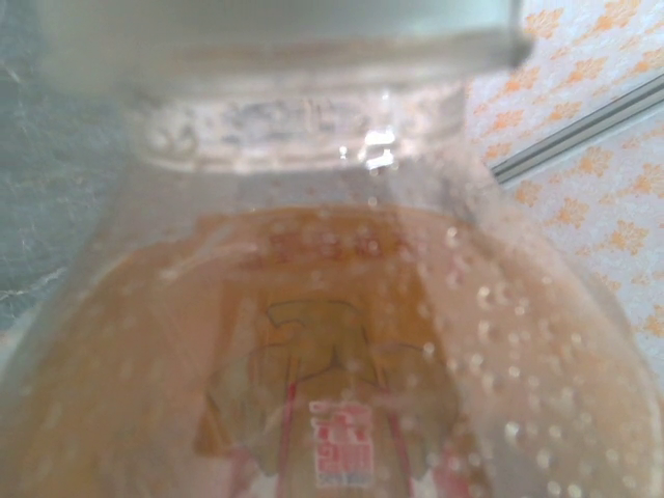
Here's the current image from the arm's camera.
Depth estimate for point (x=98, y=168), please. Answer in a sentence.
The depth of point (x=98, y=168) is 0.331 meters.

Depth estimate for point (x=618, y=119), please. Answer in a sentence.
The depth of point (x=618, y=119) is 0.658 meters.

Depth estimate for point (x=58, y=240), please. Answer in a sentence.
The depth of point (x=58, y=240) is 0.296 meters.

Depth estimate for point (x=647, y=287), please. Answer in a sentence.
The depth of point (x=647, y=287) is 0.616 meters.

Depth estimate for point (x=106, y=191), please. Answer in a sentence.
The depth of point (x=106, y=191) is 0.330 meters.

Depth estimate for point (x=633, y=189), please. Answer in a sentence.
The depth of point (x=633, y=189) is 0.647 meters.

